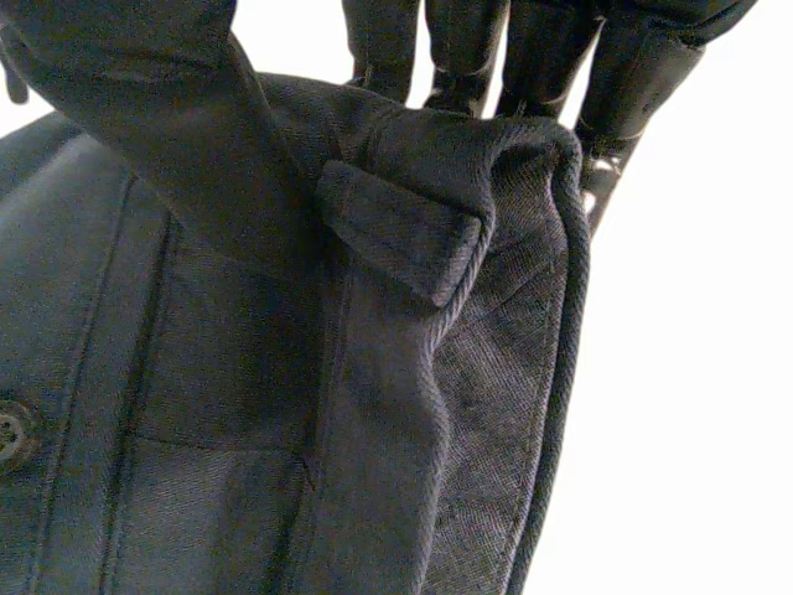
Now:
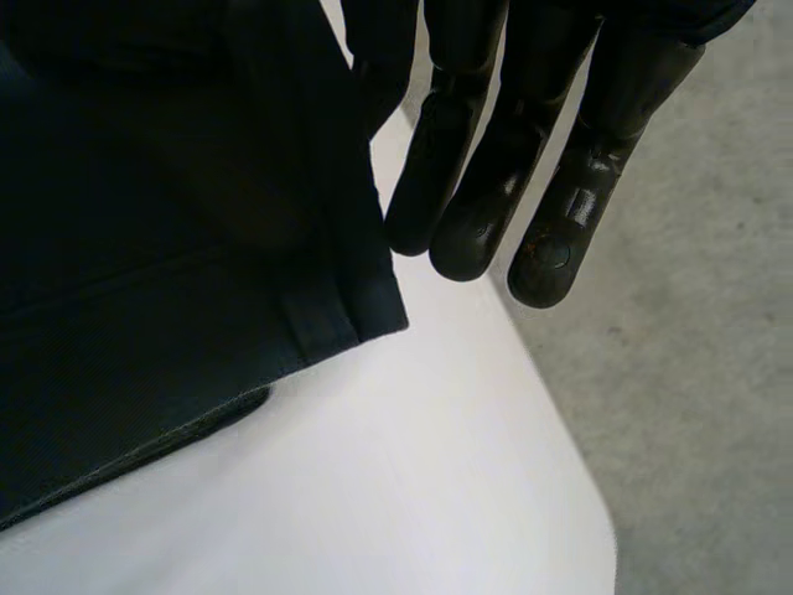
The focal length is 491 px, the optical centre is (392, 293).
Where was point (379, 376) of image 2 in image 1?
out of view
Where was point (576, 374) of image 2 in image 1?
out of view
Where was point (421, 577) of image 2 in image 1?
out of view
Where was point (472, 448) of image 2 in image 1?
out of view
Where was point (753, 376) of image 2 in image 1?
out of view
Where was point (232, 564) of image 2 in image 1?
out of view
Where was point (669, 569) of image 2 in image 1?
out of view
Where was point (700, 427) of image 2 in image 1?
out of view
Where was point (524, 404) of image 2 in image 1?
out of view
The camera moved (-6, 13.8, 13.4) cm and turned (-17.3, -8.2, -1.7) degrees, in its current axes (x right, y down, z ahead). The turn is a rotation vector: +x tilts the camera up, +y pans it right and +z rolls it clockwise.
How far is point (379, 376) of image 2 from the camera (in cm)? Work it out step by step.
Match in image 1: out of view, so can't triangulate
Depth ≈ 33.8 cm
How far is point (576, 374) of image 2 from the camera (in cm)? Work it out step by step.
Match in image 1: out of view, so can't triangulate
Depth ≈ 60.1 cm
